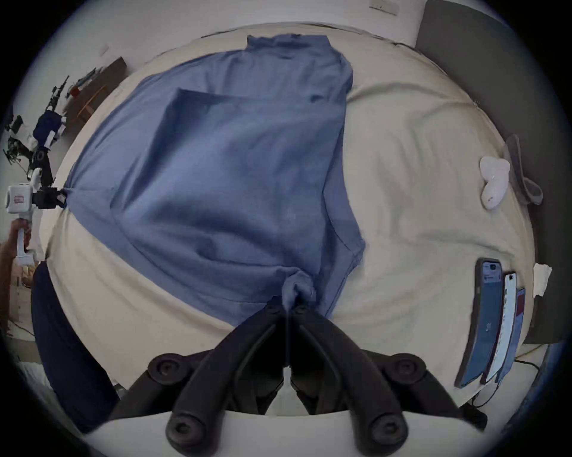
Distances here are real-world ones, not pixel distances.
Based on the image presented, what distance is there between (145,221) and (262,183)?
0.419 feet

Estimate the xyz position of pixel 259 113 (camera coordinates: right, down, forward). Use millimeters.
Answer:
(-28, -121, 151)

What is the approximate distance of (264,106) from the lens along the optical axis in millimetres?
154

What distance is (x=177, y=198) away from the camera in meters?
0.14

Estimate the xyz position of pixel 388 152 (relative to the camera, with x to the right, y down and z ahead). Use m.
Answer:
(0.101, -0.075, 0.136)

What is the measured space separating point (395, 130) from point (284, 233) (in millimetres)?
171

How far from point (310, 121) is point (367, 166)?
7.1 centimetres

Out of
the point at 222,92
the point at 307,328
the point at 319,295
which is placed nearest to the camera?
the point at 307,328

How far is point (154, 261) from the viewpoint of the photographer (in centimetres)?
13.4

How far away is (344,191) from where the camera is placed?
0.13 m

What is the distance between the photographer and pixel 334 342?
0.201 ft

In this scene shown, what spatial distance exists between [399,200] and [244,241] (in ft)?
0.45

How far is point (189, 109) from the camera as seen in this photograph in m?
0.15

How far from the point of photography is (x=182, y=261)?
0.13 meters

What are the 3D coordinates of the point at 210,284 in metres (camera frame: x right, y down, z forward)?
(-0.064, 0.047, 0.129)

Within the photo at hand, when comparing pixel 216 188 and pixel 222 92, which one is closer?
pixel 216 188

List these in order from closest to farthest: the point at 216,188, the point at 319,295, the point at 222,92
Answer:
the point at 319,295 < the point at 216,188 < the point at 222,92

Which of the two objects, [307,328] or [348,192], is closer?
[307,328]

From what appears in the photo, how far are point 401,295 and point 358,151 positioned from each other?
0.13 m

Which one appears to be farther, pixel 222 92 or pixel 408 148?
pixel 222 92

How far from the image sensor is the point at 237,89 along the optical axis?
161 mm

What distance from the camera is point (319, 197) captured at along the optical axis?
0.14m

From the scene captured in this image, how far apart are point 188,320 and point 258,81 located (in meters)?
0.29
